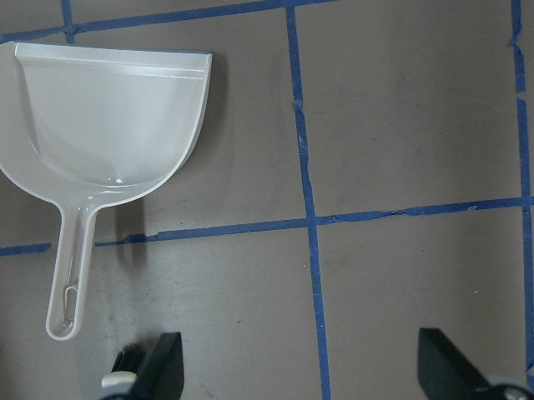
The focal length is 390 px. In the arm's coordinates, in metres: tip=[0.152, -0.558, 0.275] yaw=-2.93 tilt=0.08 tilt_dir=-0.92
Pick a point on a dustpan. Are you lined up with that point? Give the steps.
Dustpan: at (108, 116)
Going straight down, the gripper lands at: (288, 241)
Offset right in the image ≈ -0.197 m
Offset up in the image ≈ 0.145 m
Image right, in the arm's axes = (cos(yaw), sin(yaw)) = (cos(-2.93), sin(-2.93)) = (-0.978, -0.210)
Image up, in the arm's axes = (-sin(yaw), cos(yaw)) = (0.210, -0.978)
Move = offset right * image right + offset up * image up = -0.197 * (-0.978, -0.210) + 0.145 * (0.210, -0.978) = (0.223, -0.100) m
New position = tip + move = (0.152, -0.558) + (0.223, -0.100) = (0.375, -0.658) m
Distance to move = sqrt(0.223^2 + (-0.100)^2) = 0.244 m
Lined up (within 0.02 m)? 0.244 >= 0.02, so no
